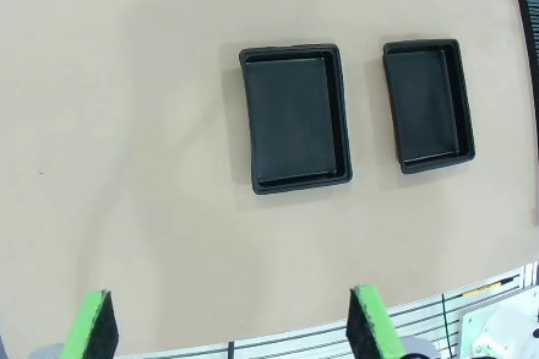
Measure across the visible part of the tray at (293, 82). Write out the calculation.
Actual span: about 18.9 cm
Opposite edges: (289, 46), (302, 188)
Span in pixels = sqrt((302 - 289)^2 + (188 - 46)^2) = 143 px
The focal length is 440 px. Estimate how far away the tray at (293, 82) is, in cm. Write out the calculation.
Distance = focal length * actual span / span in pixels = 440 * 18.9 / 143 = 58.2 cm
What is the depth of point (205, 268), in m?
0.597
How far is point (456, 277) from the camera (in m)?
0.658
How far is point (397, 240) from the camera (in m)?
0.637
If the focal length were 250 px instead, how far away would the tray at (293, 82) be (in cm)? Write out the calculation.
Distance = focal length * actual span / span in pixels = 250 * 18.9 / 143 = 33.0 cm
